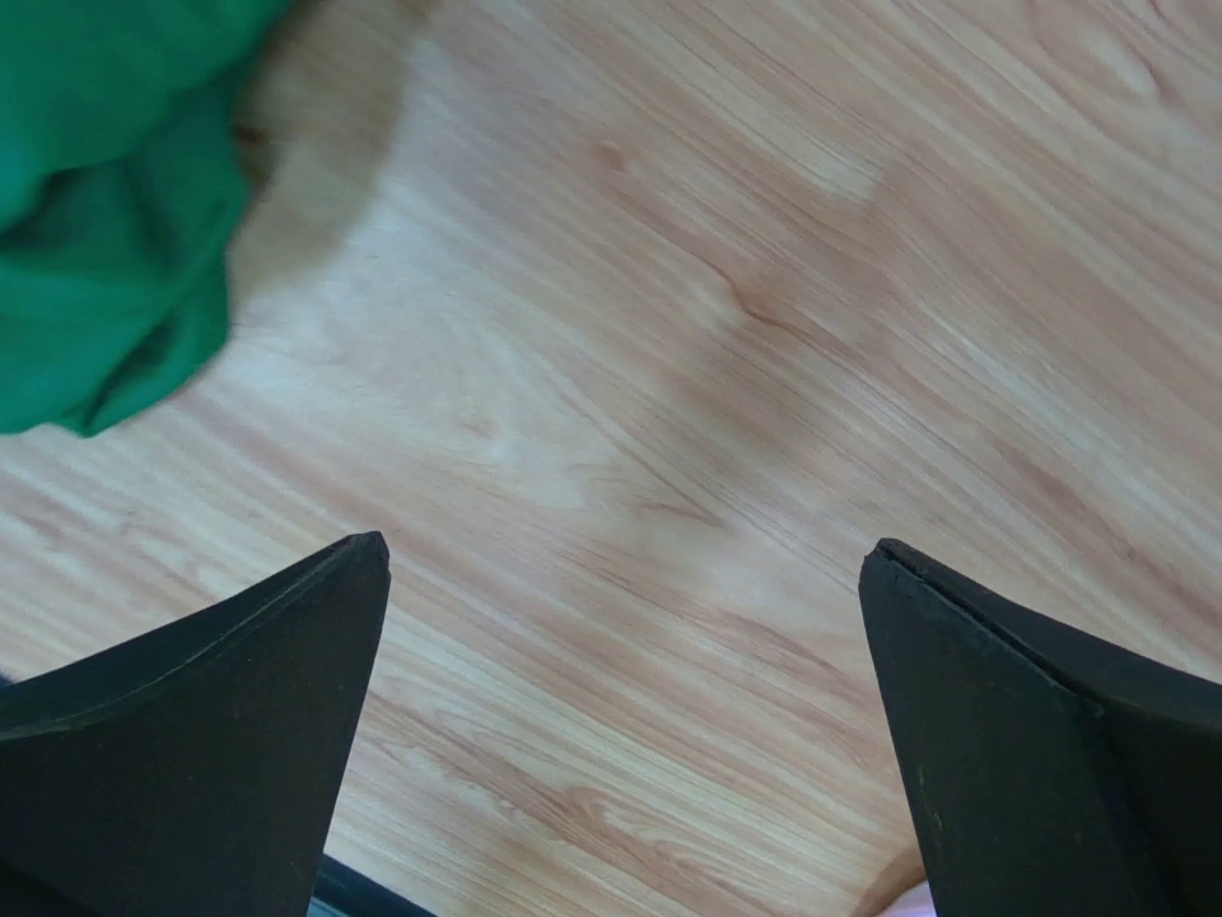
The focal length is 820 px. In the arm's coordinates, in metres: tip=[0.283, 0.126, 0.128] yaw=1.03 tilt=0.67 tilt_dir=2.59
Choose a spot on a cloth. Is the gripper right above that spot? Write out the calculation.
Cloth: pixel (31, 186)
Where the gripper would land: (621, 433)
Error right in the image ≈ -0.138 m
Error up in the image ≈ 0.071 m
Image right, in the arm's axes = (cos(yaw), sin(yaw)) = (cos(1.03), sin(1.03)) = (0.515, 0.857)
Image up, in the arm's axes = (-sin(yaw), cos(yaw)) = (-0.857, 0.515)
Move = error right × image right + error up × image up = -0.138 × (0.515, 0.857) + 0.071 × (-0.857, 0.515) = (-0.132, -0.082) m
Goal = tip + move = (0.283, 0.126) + (-0.132, -0.082) = (0.151, 0.044) m
Distance to move = √((-0.132)² + (-0.082)²) = 0.155 m
Lined up (within 0.02 m)? 0.155 ≥ 0.02, so no
